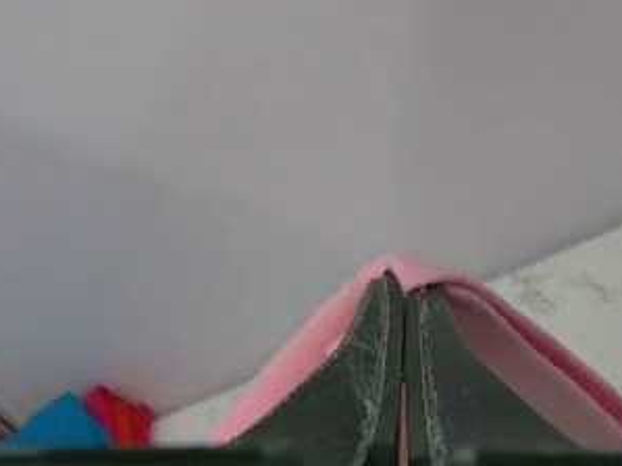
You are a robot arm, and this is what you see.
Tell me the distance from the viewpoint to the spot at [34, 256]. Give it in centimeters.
110.0 cm
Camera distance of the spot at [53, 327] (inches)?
45.9 in
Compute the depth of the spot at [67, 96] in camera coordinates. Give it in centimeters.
96.4 cm
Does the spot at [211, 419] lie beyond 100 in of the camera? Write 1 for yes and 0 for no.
0
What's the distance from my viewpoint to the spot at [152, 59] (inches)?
36.3 in
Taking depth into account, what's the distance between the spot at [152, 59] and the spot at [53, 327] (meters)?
0.438 m
